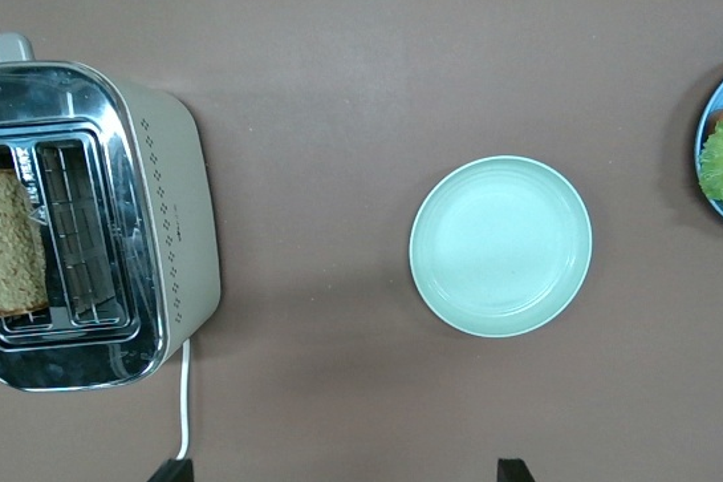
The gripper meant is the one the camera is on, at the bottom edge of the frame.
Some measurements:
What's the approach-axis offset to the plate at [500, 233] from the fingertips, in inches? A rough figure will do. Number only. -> 16
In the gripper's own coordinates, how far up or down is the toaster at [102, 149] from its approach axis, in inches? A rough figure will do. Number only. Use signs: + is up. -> 5
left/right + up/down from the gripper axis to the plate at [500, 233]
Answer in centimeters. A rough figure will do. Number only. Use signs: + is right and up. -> [14, 7]
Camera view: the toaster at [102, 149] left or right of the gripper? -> left
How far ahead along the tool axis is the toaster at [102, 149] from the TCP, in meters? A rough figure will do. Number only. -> 0.22
